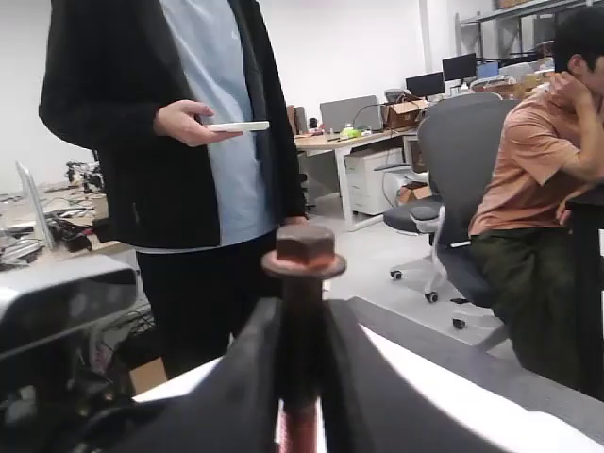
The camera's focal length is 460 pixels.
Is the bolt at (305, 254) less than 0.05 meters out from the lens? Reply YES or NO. NO
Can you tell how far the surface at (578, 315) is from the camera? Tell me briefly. That's 1.31 meters.
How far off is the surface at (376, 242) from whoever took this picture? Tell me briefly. The depth is 3.33 meters.
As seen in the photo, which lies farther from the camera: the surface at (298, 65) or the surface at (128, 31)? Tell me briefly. The surface at (298, 65) lies farther out.
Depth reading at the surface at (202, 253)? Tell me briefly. Looks like 1.06 meters.
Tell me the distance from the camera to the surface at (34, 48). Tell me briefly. About 4.01 meters from the camera.
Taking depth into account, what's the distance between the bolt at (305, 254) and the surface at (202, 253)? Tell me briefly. Roughly 0.99 meters.
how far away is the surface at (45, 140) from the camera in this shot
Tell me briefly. 4.12 meters, roughly.
